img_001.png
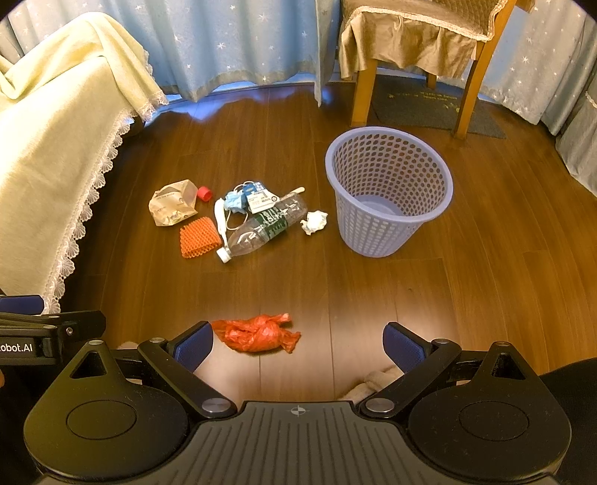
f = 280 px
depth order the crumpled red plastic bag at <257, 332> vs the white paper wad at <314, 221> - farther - the white paper wad
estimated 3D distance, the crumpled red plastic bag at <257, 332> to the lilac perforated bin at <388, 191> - 16.5 in
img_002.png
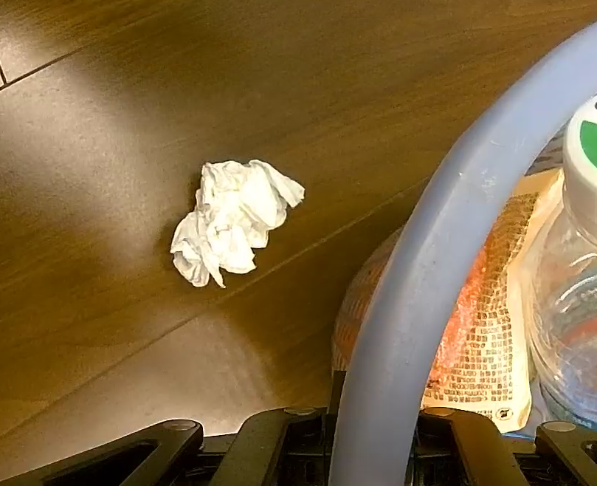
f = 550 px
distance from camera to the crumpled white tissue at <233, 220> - 9.9 in
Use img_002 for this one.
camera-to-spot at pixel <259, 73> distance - 10.4 in
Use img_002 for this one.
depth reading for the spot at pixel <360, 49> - 11.3 in
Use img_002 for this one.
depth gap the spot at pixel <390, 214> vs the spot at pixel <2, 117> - 3.1 in
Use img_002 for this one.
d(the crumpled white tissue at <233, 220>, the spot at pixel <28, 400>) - 5.0 in
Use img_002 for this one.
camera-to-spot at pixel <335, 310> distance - 11.1 in
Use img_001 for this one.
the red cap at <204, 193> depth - 26.9 in
